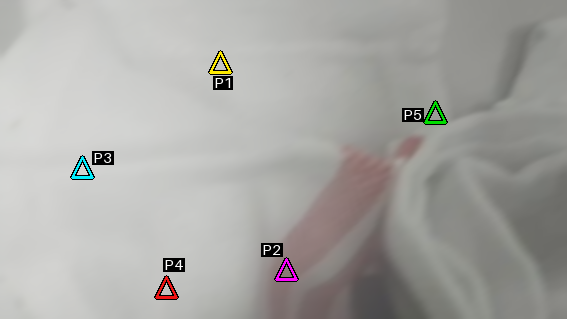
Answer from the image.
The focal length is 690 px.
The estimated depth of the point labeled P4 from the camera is 15.7cm.
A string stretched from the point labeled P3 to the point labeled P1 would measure 3.8cm.
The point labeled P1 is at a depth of 15.5cm.
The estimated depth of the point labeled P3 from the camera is 15.2cm.
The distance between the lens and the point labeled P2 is 15.7cm.
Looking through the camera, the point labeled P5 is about 16.5cm away.
